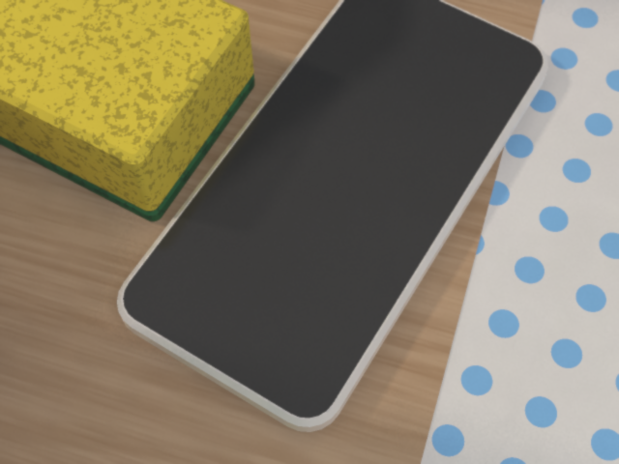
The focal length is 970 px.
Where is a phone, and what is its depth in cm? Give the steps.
Pixel: (333, 204)
Edges: (241, 130), (437, 252)
Size in pixels = √((437 - 241)² + (252 - 130)²) = 231 px
Actual size ≈ 7.2 cm
Depth = focal length · actual size / size in pixels = 970 · 7.2 / 231 = 30.2 cm
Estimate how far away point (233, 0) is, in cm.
33.4
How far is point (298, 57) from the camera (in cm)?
31.4
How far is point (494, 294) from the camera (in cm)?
28.4
